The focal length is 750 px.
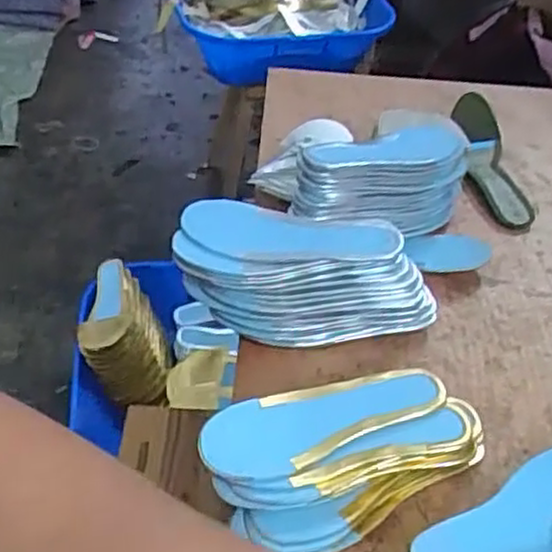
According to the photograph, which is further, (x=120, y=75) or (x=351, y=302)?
(x=120, y=75)

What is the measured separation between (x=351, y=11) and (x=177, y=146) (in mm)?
787

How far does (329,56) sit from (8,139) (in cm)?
110.7

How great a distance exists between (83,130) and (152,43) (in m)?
0.575

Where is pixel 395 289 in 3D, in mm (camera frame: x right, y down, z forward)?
(131, 15, 833)

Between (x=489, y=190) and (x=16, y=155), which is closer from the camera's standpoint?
(x=489, y=190)

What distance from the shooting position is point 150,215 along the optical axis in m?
2.153

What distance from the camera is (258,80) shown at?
70.98 inches

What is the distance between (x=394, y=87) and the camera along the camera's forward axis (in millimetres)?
1347

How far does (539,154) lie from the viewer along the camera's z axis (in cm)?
121.8

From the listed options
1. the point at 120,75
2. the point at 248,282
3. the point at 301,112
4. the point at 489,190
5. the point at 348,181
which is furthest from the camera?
the point at 120,75

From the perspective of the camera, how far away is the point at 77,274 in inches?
78.01

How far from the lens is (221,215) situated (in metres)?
0.879

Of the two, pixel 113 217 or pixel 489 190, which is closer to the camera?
pixel 489 190

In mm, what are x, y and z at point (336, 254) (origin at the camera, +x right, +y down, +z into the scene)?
(66, -24, 823)

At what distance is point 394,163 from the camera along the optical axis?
954 mm

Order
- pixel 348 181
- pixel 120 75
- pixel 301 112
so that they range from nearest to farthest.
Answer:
1. pixel 348 181
2. pixel 301 112
3. pixel 120 75

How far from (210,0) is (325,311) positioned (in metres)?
1.390

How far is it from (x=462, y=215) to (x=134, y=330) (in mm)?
734

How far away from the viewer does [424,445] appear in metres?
0.716

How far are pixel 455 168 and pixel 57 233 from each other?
54.11 inches

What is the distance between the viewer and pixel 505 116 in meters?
1.288

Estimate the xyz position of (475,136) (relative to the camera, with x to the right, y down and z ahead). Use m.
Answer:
(0.313, -0.219, 1.182)
